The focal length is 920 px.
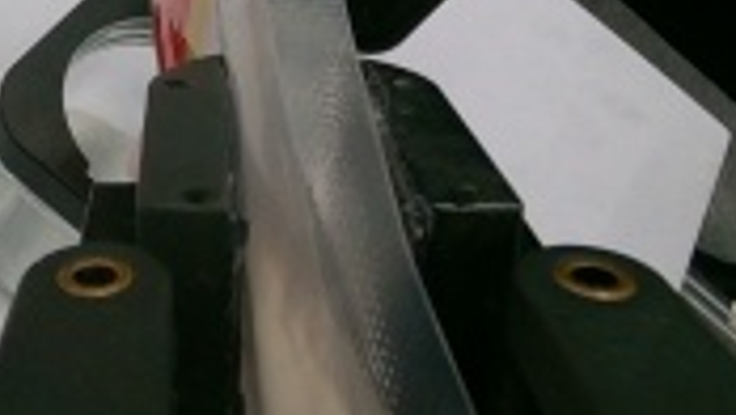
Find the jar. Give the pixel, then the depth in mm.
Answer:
(27, 192), 218 mm

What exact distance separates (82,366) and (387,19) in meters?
0.184

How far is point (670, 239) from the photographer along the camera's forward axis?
436 millimetres

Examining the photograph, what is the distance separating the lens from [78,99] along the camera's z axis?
220 millimetres

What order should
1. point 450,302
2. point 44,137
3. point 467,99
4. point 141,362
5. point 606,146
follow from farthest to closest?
1. point 606,146
2. point 467,99
3. point 44,137
4. point 450,302
5. point 141,362

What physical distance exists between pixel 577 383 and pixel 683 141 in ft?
1.392

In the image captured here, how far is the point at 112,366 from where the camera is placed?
0.064 meters

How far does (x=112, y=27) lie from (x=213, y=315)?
16.7 cm

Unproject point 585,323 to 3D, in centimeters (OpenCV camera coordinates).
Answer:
(1.6, 0.9, 7.5)

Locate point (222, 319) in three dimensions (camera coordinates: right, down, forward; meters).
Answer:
(-0.014, 0.010, 0.085)

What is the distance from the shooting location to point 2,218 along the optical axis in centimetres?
23.6

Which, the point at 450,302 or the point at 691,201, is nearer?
the point at 450,302

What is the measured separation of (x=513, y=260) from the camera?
0.086 meters

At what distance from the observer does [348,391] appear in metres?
0.082

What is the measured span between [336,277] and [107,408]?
2.8 cm

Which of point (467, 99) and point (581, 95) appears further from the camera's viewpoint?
point (581, 95)

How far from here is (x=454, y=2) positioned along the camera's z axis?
0.429m

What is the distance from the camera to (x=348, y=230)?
84mm
